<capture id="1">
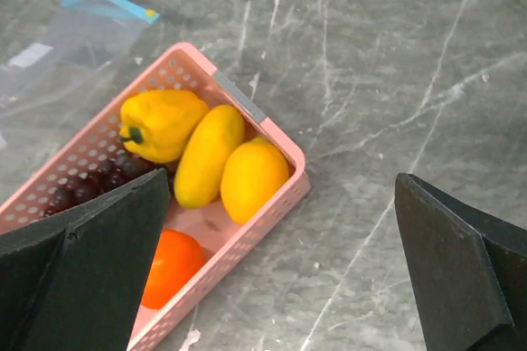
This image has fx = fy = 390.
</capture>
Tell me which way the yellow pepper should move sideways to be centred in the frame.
Right.
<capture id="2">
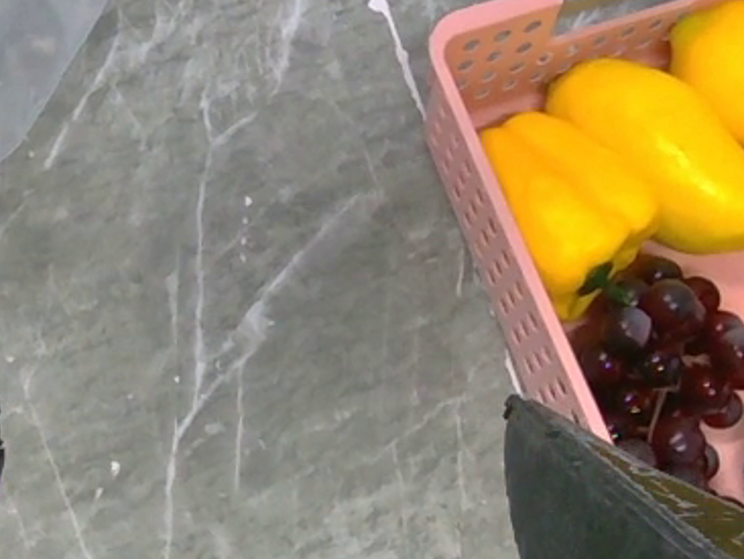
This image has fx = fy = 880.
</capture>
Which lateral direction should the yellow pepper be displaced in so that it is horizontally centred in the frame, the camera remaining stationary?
Left.
